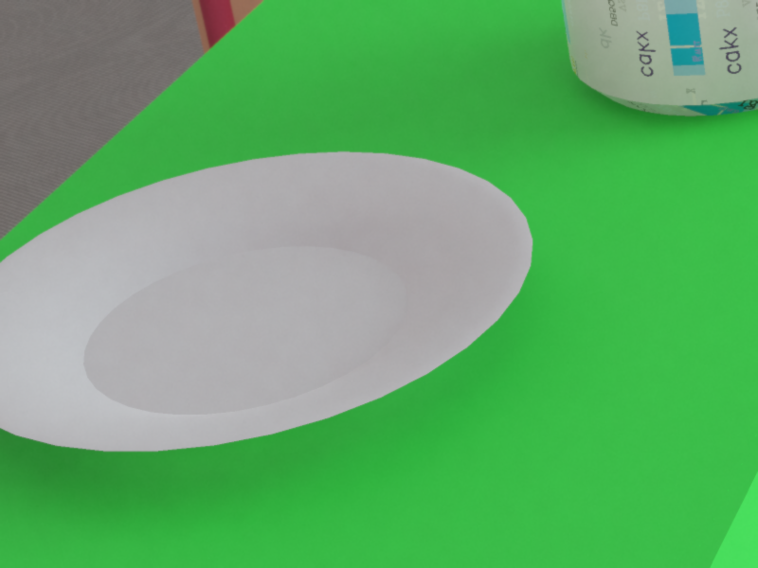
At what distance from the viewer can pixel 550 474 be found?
48.8 centimetres

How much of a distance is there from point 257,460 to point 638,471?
86mm

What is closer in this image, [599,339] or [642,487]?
[642,487]

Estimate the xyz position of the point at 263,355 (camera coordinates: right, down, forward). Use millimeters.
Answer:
(-27, 17, 547)

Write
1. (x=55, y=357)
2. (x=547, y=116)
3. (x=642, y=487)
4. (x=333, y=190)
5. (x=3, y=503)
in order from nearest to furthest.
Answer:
(x=642, y=487)
(x=3, y=503)
(x=55, y=357)
(x=333, y=190)
(x=547, y=116)

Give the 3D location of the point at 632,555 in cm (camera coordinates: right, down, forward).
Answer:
(4.9, 5.3, 45.8)

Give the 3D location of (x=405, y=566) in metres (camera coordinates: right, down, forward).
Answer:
(0.005, 0.056, 0.469)

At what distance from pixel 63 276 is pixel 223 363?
0.202ft

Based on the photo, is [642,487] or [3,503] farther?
[3,503]

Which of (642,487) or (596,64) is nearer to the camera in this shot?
(642,487)

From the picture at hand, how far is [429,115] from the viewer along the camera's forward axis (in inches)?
26.00

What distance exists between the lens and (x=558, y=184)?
1.994ft

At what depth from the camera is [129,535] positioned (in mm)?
497

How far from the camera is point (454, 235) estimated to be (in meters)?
0.568

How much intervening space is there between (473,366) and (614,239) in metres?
0.063

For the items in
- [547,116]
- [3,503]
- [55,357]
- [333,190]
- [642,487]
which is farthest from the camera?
[547,116]

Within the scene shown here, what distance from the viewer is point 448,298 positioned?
0.541m

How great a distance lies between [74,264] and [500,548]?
16.9cm

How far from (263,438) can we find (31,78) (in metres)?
3.784

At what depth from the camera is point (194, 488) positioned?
50.9cm

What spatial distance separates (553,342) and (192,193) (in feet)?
0.398

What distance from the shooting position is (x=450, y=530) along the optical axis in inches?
18.78

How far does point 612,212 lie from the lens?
588 millimetres
